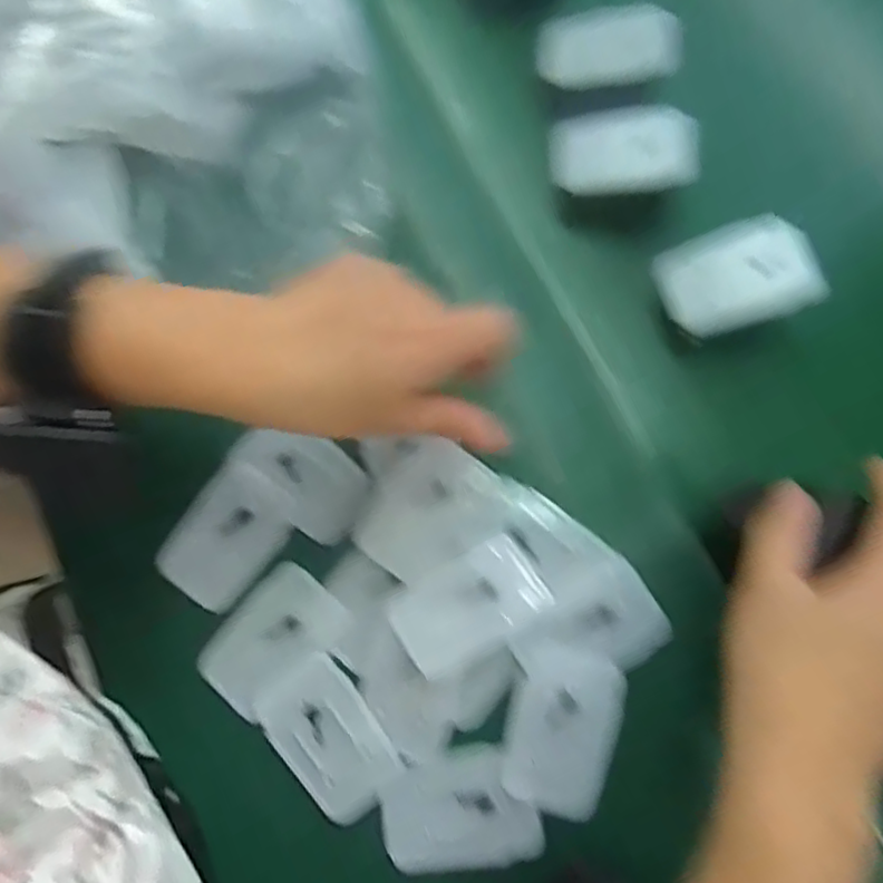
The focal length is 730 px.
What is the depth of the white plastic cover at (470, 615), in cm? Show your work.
Opposite edges: (406, 651), (539, 571)
Actual span: about 7.4 cm
Apparent span = sqrt((539 - 406)^2 + (651 - 571)^2) = 155 px
Distance = focal length * actual span / apparent span = 730 * 7.4 / 155 = 34.9 cm
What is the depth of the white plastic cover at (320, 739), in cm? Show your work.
Opposite edges: (279, 675), (377, 805)
Actual span: about 7.5 cm
Apparent span = sqrt((377 - 279)^2 + (805 - 675)^2) = 163 px
Distance = focal length * actual span / apparent span = 730 * 7.5 / 163 = 33.6 cm
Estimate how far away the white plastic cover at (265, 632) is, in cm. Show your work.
Opposite edges: (218, 694), (324, 587)
Actual span: about 7.3 cm
Apparent span = sqrt((324 - 218)^2 + (694 - 587)^2) = 151 px
Distance = focal length * actual span / apparent span = 730 * 7.3 / 151 = 35.3 cm
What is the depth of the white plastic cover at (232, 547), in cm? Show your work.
Opposite edges: (270, 480), (179, 590)
Actual span: about 7.2 cm
Apparent span = sqrt((270 - 179)^2 + (590 - 480)^2) = 143 px
Distance = focal length * actual span / apparent span = 730 * 7.2 / 143 = 36.8 cm
